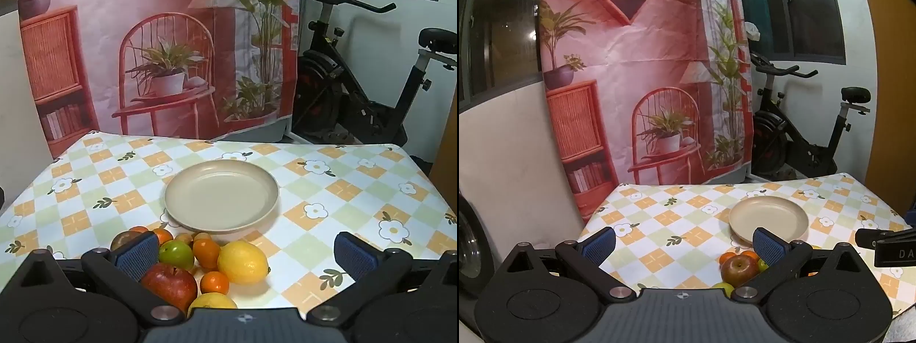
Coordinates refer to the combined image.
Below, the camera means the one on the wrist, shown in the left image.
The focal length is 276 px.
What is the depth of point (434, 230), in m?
0.39
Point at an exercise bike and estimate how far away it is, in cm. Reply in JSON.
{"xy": [362, 111], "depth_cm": 108.3}
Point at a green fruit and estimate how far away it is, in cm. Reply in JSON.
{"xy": [176, 253], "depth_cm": 32.8}
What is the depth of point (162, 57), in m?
0.96
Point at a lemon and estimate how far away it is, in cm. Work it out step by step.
Pixel: (243, 262)
Endpoints: (218, 269), (266, 257)
Span in pixels = sqrt((266 - 218)**2 + (269 - 257)**2) = 49 px
Real span ~ 6.1 cm
Depth = focal length * real span / span in pixels = 276 * 6.1 / 49 = 34.4 cm
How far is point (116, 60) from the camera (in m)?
0.85
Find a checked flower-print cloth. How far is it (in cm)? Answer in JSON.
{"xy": [339, 189], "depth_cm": 50.0}
